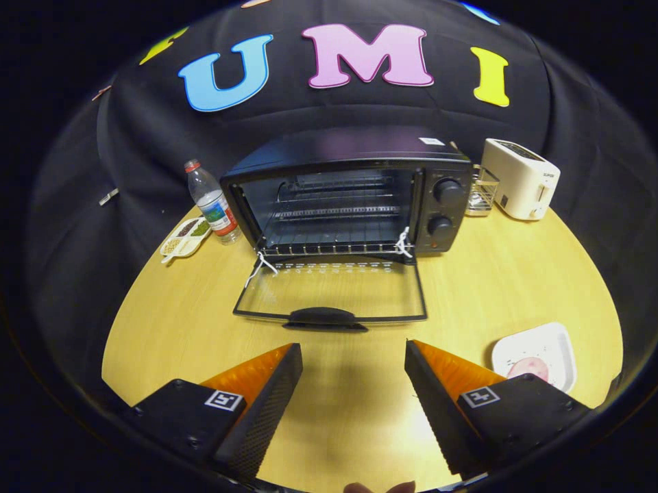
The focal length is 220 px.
- Please tell me the depth of pixel 352,141 as seen from the camera. [centimeters]
= 31.2
- Give the depth of pixel 452,248 relative to the camera. [centimeters]
= 35.4
- Does the photo show a white toaster? True or false?
= true
- Depth of the small compartment dish at pixel 184,237 from the viewer (centimeters)? Write "skip" for anything that's not in the picture.
= 51.5
